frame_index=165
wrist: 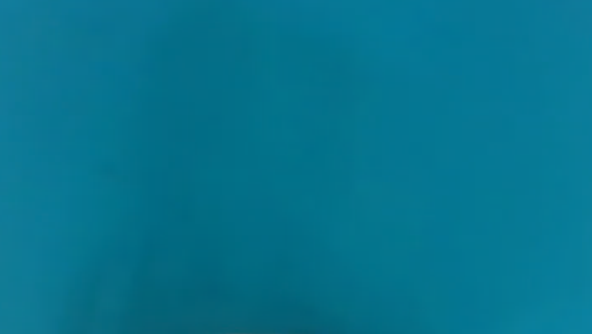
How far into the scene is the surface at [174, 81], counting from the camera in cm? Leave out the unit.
38.0
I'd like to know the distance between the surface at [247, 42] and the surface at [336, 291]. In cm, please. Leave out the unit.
12.9
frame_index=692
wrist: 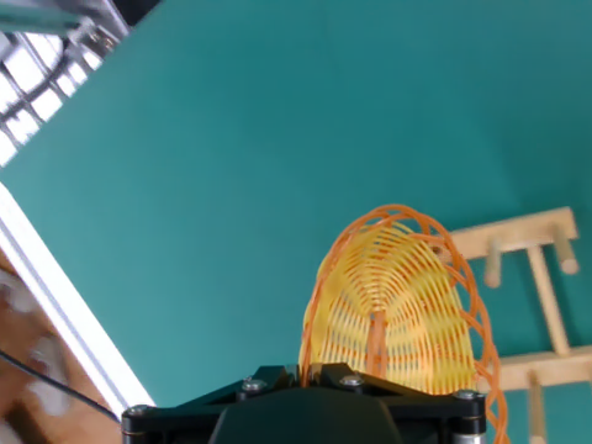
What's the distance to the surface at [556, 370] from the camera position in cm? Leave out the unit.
42.2
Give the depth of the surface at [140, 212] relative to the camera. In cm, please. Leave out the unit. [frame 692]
54.4
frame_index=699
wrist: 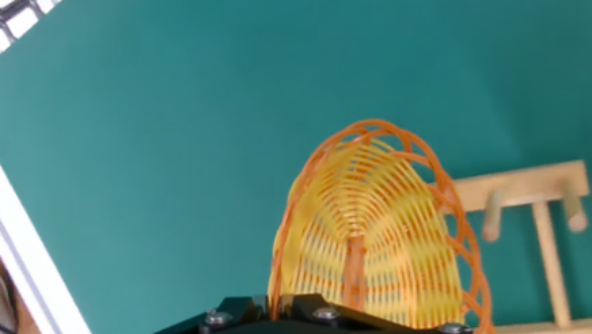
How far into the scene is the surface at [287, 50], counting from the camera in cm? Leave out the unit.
47.3
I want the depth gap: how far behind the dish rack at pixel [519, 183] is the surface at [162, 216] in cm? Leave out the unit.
11.8
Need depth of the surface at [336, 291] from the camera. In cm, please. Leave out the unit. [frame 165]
36.4
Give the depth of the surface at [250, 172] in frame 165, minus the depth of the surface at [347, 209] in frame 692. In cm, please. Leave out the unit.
-9.9
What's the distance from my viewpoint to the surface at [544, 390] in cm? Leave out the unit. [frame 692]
44.8
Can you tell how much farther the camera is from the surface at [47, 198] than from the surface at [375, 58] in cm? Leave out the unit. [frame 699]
12.6
